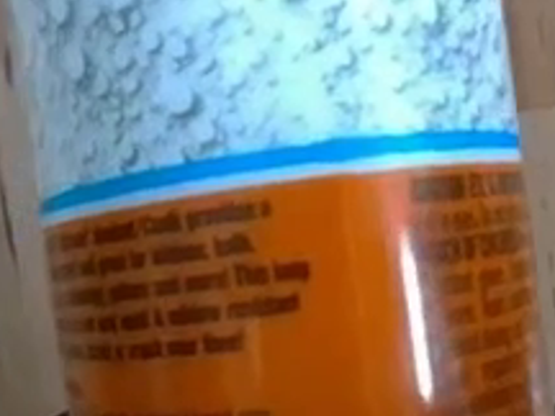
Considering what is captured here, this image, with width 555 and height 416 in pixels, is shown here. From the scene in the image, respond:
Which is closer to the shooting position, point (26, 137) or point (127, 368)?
point (127, 368)

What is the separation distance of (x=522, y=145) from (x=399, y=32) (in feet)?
0.169

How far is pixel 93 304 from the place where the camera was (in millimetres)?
77

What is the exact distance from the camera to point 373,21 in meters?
0.074

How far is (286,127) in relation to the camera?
0.072m

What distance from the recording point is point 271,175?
0.071 meters

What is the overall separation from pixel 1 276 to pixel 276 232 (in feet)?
0.224

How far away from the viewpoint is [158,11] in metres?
0.074

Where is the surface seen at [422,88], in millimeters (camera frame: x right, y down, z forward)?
(13, -10, 75)

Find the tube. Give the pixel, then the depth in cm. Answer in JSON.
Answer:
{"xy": [281, 342], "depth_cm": 7.0}

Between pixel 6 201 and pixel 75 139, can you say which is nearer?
pixel 75 139

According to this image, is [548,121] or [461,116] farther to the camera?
[548,121]

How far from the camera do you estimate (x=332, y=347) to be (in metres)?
0.070

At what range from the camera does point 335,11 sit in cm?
7.3

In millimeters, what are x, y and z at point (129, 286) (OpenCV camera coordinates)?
(-13, 7, 74)

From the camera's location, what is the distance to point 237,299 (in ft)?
0.232

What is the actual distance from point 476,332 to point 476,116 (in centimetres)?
2.0
